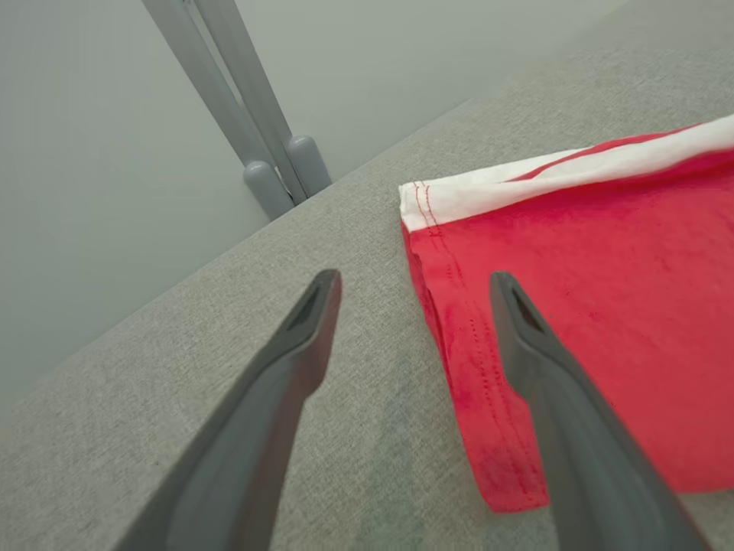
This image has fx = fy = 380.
* **the spot at pixel (242, 276)-the spot at pixel (428, 303) closer to camera:** the spot at pixel (428, 303)
* **the spot at pixel (333, 446)-the spot at pixel (181, 405) closer to camera:** the spot at pixel (333, 446)
* **the spot at pixel (603, 217)-the spot at pixel (352, 497) closer to camera:** the spot at pixel (352, 497)
